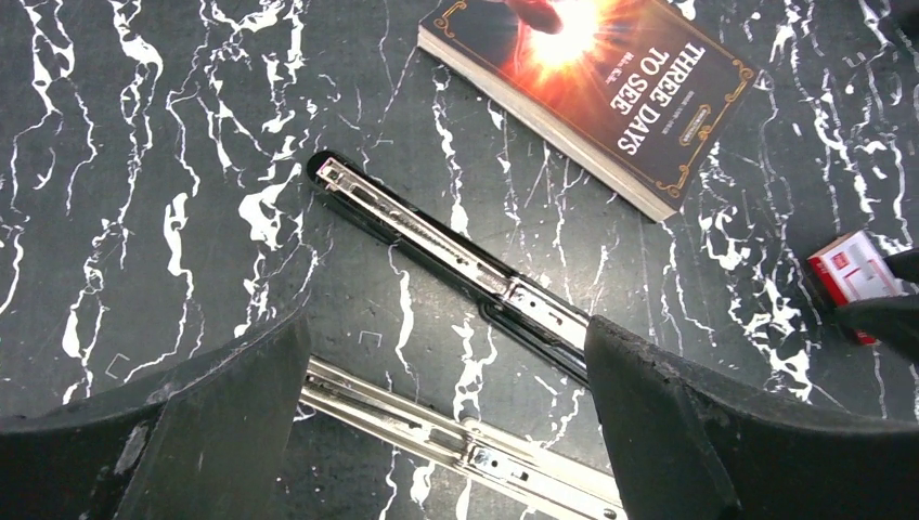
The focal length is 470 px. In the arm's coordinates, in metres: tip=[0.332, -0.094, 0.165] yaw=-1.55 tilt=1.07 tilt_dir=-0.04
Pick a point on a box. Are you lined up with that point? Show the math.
Box: at (856, 271)
Spot straight below the gripper: (420, 337)
Gap right in the picture ~ 0.288 m
Gap up in the picture ~ 0.045 m
Picture right, in the arm's axes = (cos(yaw), sin(yaw)) = (cos(-1.55), sin(-1.55)) = (0.021, -1.000)
Picture up, in the arm's axes = (-sin(yaw), cos(yaw)) = (1.000, 0.021)
Move = gap right * picture right + gap up * picture up = 0.288 * (0.021, -1.000) + 0.045 * (1.000, 0.021) = (0.051, -0.287) m
Target = tip + move = (0.332, -0.094) + (0.051, -0.287) = (0.383, -0.381) m
Distance to move = sqrt(0.051**2 + (-0.287)**2) = 0.291 m
Lined up (within 0.02 m)? 0.291 >= 0.02, so no
